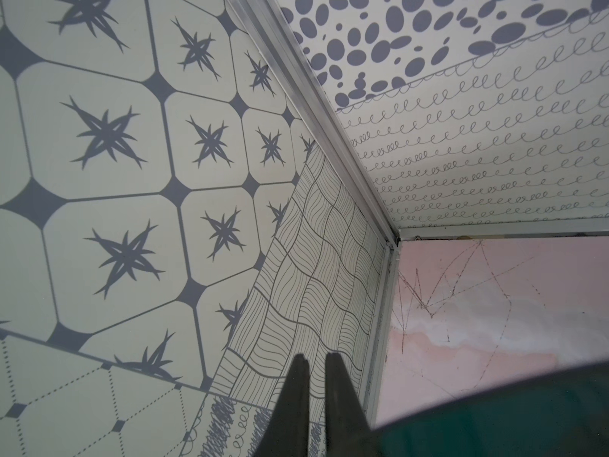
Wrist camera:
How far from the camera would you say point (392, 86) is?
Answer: 311 mm
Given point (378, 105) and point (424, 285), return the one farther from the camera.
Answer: point (424, 285)
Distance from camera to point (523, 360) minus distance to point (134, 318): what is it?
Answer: 114 mm
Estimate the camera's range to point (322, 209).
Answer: 385 mm
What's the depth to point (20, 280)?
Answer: 149 mm
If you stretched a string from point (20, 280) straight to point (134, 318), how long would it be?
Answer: 63 mm
